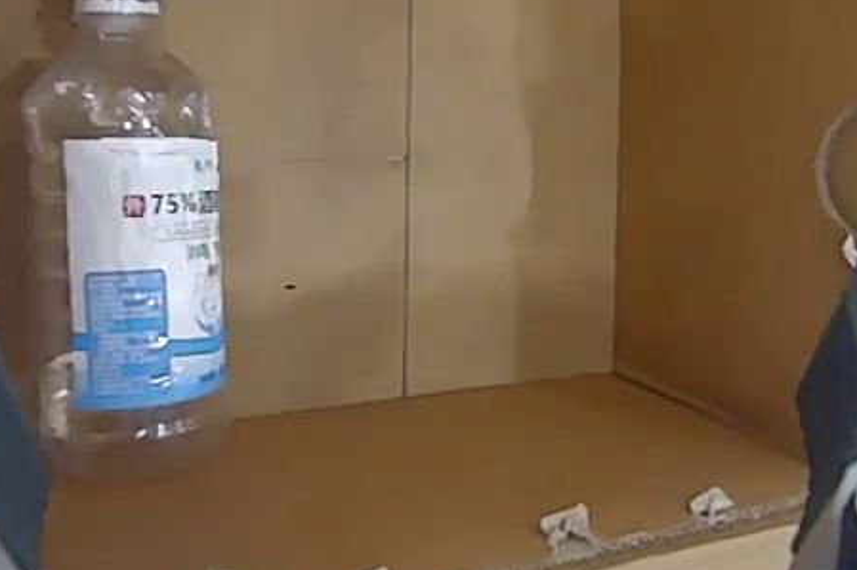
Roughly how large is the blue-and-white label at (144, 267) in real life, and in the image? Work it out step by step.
True span ~ 9.0 cm
Edges: (140, 138), (149, 407)
Span in pixels = sqrt((149 - 140)**2 + (407 - 138)**2) = 269 px
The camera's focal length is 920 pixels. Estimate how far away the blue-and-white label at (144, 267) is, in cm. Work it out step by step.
Depth = focal length * true span / span in pixels = 920 * 9.0 / 269 = 30.8 cm
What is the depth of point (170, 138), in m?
0.30
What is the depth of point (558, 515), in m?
0.30
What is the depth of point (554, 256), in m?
0.43
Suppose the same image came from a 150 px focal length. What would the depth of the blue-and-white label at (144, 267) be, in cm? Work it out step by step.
Depth = focal length * true span / span in pixels = 150 * 9.0 / 269 = 5.0 cm
